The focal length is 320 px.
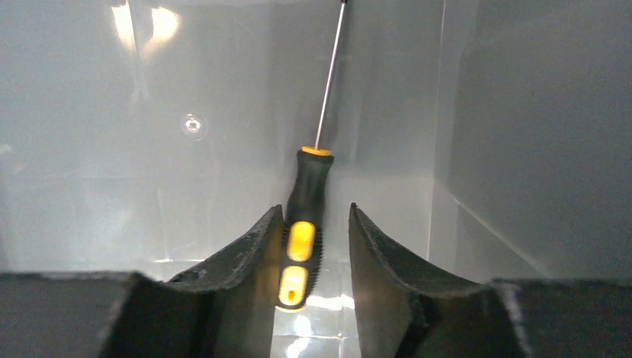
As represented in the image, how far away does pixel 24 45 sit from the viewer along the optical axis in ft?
0.515

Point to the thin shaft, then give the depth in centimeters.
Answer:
(330,74), 15.6 centimeters

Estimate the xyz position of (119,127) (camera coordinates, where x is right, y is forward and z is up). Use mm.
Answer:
(-104, 166, 27)

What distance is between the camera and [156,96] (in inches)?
6.36

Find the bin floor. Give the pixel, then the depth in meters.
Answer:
(186,148), 0.168 meters

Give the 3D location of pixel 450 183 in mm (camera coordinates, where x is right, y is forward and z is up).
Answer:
(64, 156, -2)

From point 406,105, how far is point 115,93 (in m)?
0.146

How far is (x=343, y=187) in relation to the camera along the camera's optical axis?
6.68 inches

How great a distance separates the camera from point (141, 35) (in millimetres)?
154

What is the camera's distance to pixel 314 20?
151 millimetres

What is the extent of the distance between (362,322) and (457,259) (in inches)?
2.74

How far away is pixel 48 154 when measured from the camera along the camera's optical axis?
170 mm

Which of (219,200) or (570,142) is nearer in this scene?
(570,142)

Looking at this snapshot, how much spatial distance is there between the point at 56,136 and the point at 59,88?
26 mm

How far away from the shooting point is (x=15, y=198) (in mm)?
177

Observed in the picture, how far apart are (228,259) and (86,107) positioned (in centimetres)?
13.6

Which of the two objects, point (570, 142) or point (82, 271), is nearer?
point (570, 142)

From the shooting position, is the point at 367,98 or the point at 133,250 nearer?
the point at 367,98

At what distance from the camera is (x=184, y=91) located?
0.160 m

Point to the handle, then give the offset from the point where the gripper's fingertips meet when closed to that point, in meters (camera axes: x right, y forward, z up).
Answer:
(307, 194), offset (-0.004, 0.000, 0.010)
